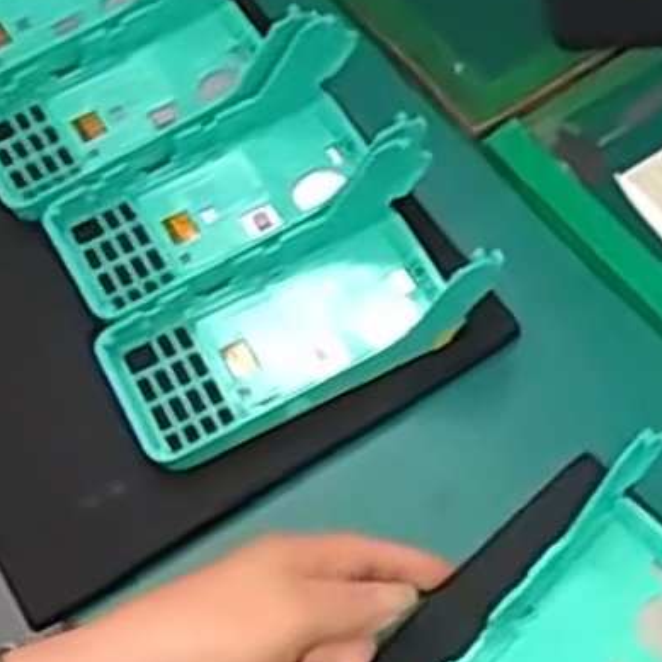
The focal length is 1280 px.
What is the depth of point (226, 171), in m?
0.579
